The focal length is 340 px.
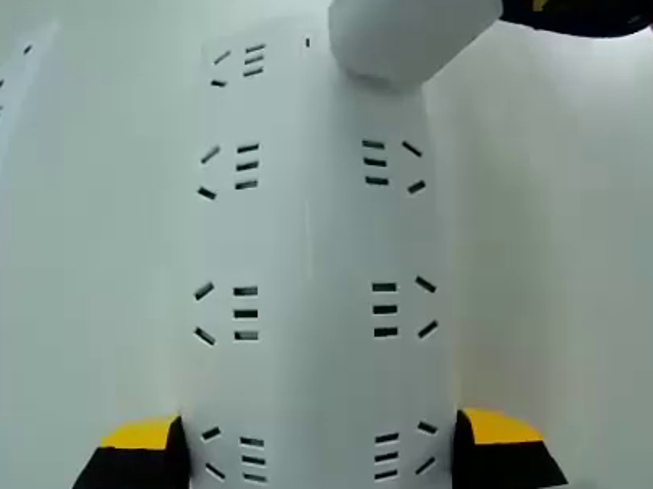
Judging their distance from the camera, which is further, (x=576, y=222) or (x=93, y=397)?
(x=576, y=222)

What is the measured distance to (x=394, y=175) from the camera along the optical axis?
100mm

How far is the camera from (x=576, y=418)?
119mm

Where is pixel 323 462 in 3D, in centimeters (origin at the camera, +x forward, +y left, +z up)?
(8.3, 0.0, -6.1)

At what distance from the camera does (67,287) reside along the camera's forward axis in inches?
4.80

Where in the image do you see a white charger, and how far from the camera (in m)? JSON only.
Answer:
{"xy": [410, 0], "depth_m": 0.068}

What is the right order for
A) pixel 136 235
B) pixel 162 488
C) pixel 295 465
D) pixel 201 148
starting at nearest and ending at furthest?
pixel 162 488
pixel 295 465
pixel 201 148
pixel 136 235

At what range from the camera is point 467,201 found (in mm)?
137

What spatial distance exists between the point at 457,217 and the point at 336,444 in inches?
3.89

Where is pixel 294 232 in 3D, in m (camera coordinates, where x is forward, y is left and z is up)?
(0.093, 0.009, 0.003)

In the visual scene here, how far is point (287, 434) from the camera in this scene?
84mm

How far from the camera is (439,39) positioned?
80 millimetres

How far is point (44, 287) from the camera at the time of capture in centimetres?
12.2

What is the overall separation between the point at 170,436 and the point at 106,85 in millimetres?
174

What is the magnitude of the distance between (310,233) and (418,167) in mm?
41

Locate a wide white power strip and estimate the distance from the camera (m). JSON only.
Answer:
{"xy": [313, 258], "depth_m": 0.091}

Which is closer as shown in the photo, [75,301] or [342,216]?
[342,216]

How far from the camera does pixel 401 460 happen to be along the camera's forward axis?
86 mm

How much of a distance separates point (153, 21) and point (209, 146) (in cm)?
13.3
